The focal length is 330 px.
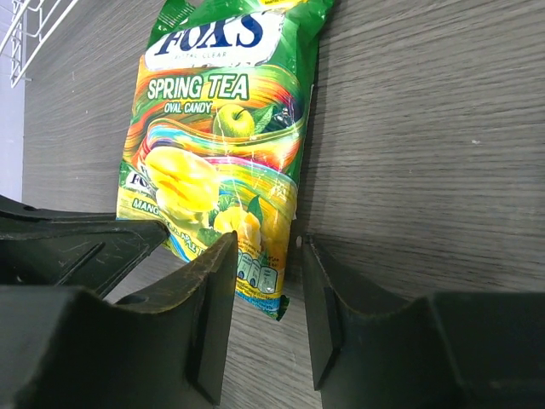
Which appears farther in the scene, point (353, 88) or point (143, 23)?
point (143, 23)

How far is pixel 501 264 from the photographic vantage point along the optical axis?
102mm

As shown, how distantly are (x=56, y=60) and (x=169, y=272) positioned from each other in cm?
36.4

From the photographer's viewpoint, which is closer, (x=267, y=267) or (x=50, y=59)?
(x=267, y=267)

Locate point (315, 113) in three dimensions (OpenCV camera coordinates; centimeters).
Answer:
(1.9, -4.1, 15.1)

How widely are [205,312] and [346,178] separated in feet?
0.275

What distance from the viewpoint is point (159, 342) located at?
53mm

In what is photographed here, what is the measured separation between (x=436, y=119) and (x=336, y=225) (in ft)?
0.183

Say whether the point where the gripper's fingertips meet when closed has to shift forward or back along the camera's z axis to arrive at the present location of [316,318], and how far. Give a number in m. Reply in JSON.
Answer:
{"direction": "back", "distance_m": 0.055}

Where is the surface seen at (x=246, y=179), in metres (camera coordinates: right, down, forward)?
(-0.012, -0.011, 0.146)

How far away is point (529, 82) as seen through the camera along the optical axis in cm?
9.8

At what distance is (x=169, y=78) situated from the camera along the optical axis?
168mm

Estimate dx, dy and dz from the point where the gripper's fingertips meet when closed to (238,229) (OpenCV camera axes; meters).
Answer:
(-0.013, -0.006, 0.002)

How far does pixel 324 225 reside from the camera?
147 mm

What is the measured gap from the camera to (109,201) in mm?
305

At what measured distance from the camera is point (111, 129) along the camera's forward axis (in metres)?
0.303

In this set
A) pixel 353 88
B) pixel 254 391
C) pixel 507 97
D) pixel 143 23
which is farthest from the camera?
pixel 143 23

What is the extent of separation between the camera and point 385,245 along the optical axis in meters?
0.128

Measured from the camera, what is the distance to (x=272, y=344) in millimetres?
166

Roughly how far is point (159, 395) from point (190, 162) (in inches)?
4.57

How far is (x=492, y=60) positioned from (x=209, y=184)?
120 mm

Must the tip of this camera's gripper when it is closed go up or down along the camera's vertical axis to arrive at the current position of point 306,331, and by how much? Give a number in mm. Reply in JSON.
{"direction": "down", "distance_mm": 40}

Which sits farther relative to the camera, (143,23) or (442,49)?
(143,23)

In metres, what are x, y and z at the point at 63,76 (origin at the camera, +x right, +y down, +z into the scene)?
(-0.258, -0.156, 0.404)

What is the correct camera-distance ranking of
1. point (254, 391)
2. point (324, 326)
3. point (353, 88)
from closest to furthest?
point (324, 326), point (353, 88), point (254, 391)

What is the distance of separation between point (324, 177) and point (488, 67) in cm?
7.0

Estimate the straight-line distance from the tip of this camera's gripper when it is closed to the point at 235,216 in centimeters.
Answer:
1.9
